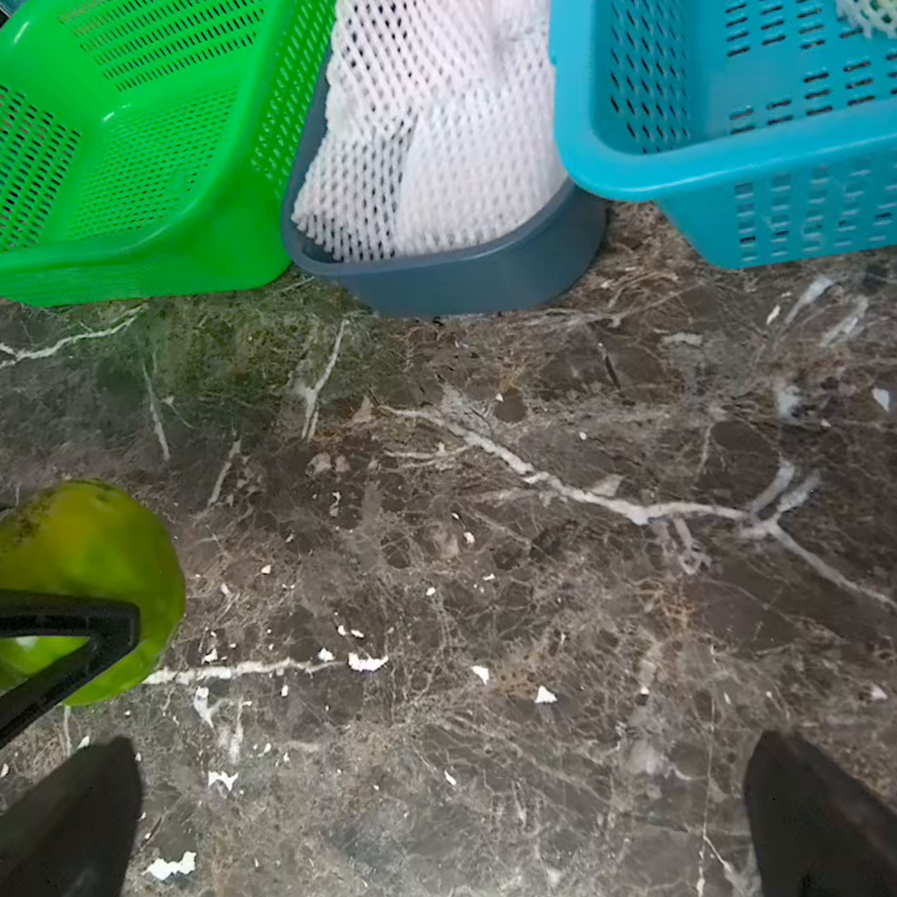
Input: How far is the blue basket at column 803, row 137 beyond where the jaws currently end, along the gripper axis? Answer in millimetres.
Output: approximately 116 mm
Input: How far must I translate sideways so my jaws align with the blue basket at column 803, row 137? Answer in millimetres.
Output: 96 mm to the right
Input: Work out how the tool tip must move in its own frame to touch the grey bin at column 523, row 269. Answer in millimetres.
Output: 38 mm to the right, 21 mm up and 206 mm forward
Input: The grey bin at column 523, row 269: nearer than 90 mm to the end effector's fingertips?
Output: nope
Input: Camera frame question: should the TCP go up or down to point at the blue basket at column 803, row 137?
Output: up
